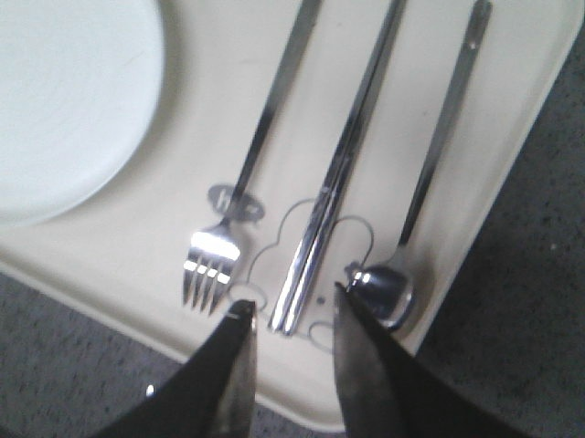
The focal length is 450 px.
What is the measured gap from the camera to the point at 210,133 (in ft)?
0.781

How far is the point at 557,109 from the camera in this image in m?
0.225

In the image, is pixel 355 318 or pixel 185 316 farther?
pixel 185 316

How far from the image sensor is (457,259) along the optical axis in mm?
219

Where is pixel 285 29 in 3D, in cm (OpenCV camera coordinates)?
(-0.2, -9.3, 23.5)

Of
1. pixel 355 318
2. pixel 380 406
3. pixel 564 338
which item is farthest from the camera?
pixel 564 338

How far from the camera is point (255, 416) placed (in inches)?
9.33

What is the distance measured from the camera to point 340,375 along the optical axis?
107 mm

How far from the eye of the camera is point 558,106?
22.5cm

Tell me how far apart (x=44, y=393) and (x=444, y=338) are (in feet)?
0.703

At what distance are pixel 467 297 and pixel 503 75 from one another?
0.368 feet

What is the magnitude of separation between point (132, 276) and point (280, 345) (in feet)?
0.283

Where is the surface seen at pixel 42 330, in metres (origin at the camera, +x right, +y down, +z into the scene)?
(-0.134, 0.066, 0.245)

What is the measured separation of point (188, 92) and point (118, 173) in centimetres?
5.7

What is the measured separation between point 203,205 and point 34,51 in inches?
4.89

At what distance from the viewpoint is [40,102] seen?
0.803 ft

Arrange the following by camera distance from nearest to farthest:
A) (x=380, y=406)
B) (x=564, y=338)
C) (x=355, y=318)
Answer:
(x=380, y=406), (x=355, y=318), (x=564, y=338)

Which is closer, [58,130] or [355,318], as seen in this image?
[355,318]

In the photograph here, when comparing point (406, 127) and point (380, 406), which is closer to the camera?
point (380, 406)

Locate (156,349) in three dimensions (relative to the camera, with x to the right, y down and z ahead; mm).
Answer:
(-70, 75, 240)

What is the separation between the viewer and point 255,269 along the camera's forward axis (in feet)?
0.775

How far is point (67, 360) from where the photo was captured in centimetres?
24.4

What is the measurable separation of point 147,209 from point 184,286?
4.5 cm
